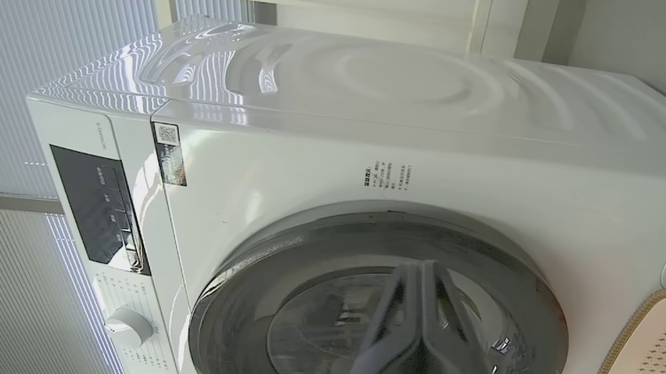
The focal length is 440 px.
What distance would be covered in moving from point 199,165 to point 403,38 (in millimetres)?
1031

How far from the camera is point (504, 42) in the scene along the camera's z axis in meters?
1.313

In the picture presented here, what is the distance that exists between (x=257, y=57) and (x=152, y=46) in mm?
141

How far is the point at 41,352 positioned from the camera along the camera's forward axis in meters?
2.134

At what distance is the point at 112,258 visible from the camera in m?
0.566

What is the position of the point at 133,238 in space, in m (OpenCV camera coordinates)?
(-0.225, 0.061, 0.540)

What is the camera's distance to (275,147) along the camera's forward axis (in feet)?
1.518

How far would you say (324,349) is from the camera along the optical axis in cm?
61.8

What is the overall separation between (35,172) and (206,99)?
156.2 centimetres

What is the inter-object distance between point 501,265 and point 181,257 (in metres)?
0.365

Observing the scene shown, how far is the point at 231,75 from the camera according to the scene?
1.970ft

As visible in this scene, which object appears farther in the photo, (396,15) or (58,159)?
(396,15)

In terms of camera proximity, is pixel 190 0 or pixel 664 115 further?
pixel 190 0

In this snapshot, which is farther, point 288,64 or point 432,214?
point 288,64

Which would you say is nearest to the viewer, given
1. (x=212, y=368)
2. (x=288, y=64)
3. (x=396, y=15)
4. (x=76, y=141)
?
(x=76, y=141)

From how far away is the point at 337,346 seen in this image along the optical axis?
1.968ft

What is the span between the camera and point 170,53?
0.663 metres

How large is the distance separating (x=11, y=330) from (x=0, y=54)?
4.019 ft

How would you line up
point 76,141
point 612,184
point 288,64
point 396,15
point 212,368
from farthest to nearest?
point 396,15 → point 288,64 → point 212,368 → point 76,141 → point 612,184

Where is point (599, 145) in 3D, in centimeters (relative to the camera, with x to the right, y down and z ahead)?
(31.5, -5.2, 48.6)

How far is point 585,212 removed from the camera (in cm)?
44.2

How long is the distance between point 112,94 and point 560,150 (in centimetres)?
48.8

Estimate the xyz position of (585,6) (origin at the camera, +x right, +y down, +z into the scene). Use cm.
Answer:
(62.5, -45.4, 105.6)
